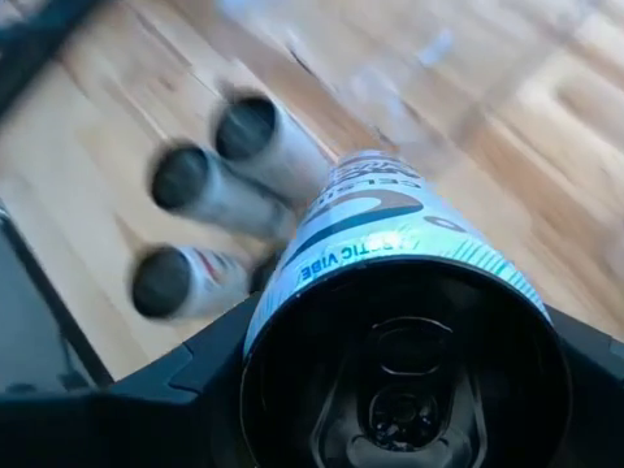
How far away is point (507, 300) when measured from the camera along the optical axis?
0.221ft

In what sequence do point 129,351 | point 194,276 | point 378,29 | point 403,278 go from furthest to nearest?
point 129,351 → point 378,29 → point 194,276 → point 403,278

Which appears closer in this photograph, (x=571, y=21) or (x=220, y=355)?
(x=220, y=355)

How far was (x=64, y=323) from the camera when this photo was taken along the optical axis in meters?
0.533

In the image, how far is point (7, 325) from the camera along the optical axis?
0.565 m

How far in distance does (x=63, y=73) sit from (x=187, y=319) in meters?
0.471

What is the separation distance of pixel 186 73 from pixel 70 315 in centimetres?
32.5

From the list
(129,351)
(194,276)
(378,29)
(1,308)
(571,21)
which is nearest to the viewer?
(194,276)

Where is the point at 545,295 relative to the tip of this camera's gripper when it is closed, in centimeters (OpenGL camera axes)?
(18.7, -3.6, -24.7)

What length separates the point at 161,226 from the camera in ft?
1.651

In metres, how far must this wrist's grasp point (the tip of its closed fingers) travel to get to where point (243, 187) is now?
0.250

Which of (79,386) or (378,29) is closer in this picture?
(378,29)

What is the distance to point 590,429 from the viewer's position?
6.4 centimetres

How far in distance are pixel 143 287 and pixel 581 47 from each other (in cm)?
43.3

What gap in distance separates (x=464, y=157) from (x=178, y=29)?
15.32 inches

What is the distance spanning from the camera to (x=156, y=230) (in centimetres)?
50.5

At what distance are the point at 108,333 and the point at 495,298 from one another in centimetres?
52.6

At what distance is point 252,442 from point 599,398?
5.6cm

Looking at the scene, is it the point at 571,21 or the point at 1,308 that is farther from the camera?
the point at 1,308

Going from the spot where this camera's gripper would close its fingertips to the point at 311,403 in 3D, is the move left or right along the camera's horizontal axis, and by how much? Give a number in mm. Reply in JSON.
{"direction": "left", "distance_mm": 19}

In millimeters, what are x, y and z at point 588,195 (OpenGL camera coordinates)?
(246, 34, -354)

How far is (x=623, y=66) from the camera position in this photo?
35.7cm

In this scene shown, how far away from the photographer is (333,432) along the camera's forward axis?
73 mm

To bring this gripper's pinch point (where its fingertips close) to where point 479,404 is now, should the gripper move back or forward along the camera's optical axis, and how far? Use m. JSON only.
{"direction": "back", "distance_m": 0.037}

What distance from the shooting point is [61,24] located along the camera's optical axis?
0.576 meters

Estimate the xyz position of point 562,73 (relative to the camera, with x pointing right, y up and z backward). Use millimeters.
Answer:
(235, 151, -375)

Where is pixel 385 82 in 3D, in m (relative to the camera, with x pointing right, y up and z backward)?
(0.077, 0.158, -0.434)
